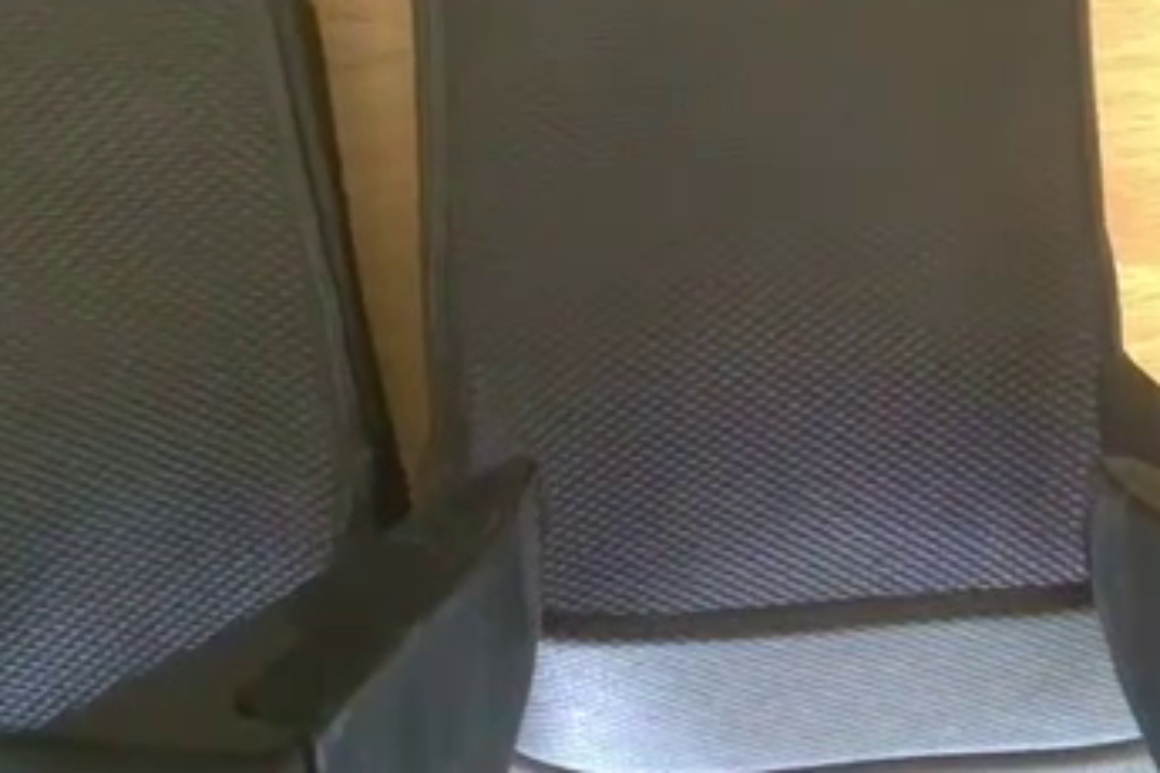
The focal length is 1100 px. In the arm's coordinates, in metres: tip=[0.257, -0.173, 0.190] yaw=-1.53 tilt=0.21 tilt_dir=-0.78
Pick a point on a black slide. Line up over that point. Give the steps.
Black slide: at (778, 310)
Where the gripper would land: (775, 484)
Offset right in the image ≈ 0.002 m
Offset up in the image ≈ 0.018 m
Image right, in the arm's axes = (cos(yaw), sin(yaw)) = (cos(-1.53), sin(-1.53)) = (0.041, -0.999)
Image up, in the arm's axes = (-sin(yaw), cos(yaw)) = (0.999, 0.041)
Move = offset right × image right + offset up × image up = 0.002 × (0.041, -0.999) + 0.018 × (0.999, 0.041) = (0.018, -0.001) m
Goal = tip + move = (0.257, -0.173) + (0.018, -0.001) = (0.275, -0.174) m
Distance to move = √(0.018² + (-0.001)²) = 0.018 m
Lined up before the move (within 0.02 m)? 0.018 < 0.02, so yes
